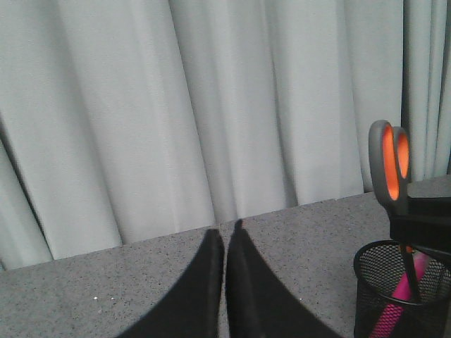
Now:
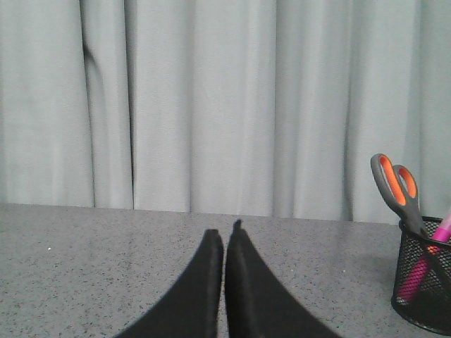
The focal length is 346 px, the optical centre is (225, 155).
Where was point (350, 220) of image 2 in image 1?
[297, 205]
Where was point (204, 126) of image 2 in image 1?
[112, 144]
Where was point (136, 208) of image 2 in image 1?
[56, 258]
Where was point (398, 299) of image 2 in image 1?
out of view
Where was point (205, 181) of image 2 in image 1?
[131, 204]
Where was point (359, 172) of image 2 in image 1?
[297, 155]
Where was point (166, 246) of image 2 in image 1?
[98, 319]
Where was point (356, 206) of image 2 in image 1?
[300, 189]
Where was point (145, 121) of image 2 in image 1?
[32, 163]
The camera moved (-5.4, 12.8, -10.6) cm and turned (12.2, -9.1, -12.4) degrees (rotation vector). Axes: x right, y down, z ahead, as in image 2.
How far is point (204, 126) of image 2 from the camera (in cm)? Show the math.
Same point in image 1: (112, 144)
Lens distortion: small
Without the rotation = (112, 144) rotated by (-12.2, 9.1, 12.4) degrees = (166, 199)
Parallax in y = 199 - 126 = 73 px
Pixels from centre = 199 - 155 = 44 px
Depth = (focal length * move down - pixels from centre * move ahead) / parallax = (346 * 12.8 - 44 * (-10.6)) / 73 = (4428.8 - (-466.4)) / 73 = 4895.2 / 73 = 67.1 cm
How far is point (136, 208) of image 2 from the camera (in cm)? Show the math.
Same point in image 1: (56, 258)
Lens distortion: small
Without the rotation = (56, 258) rotated by (-12.2, 9.1, 12.4) degrees = (84, 299)
Parallax in y = 299 - 208 = 91 px
Pixels from centre = 299 - 155 = 144 px
Depth = (focal length * move down - pixels from centre * move ahead) / parallax = (346 * 12.8 - 144 * (-10.6)) / 91 = (4428.8 - (-1526.4)) / 91 = 5955.2 / 91 = 65.4 cm
